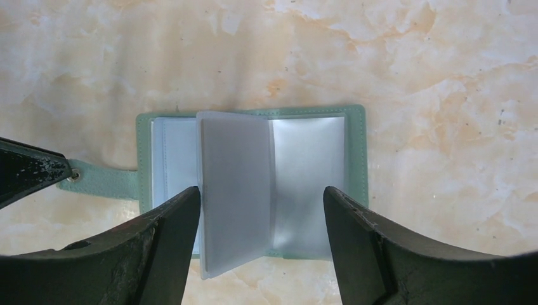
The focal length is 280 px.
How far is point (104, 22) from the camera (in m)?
0.198
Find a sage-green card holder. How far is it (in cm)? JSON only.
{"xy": [262, 158], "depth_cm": 19.0}
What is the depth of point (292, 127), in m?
0.195
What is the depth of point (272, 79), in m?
0.195
